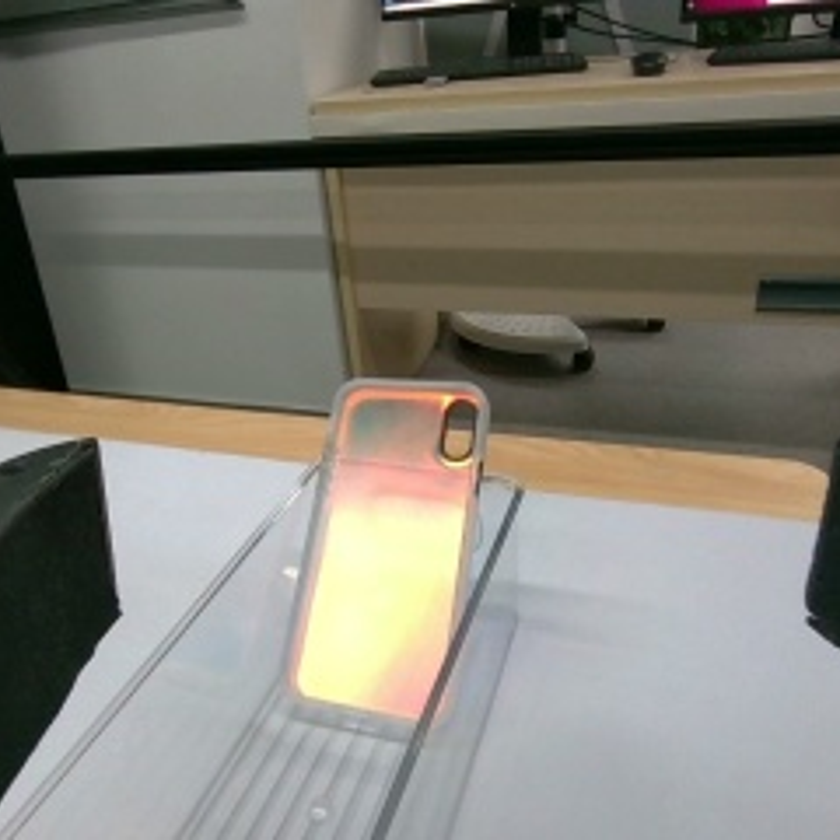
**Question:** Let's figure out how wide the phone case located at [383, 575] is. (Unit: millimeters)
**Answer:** roughly 69 millimeters

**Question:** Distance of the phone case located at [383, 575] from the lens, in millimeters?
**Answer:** Close to 325 millimeters.

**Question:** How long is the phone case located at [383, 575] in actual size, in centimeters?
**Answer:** Roughly 14 centimeters.

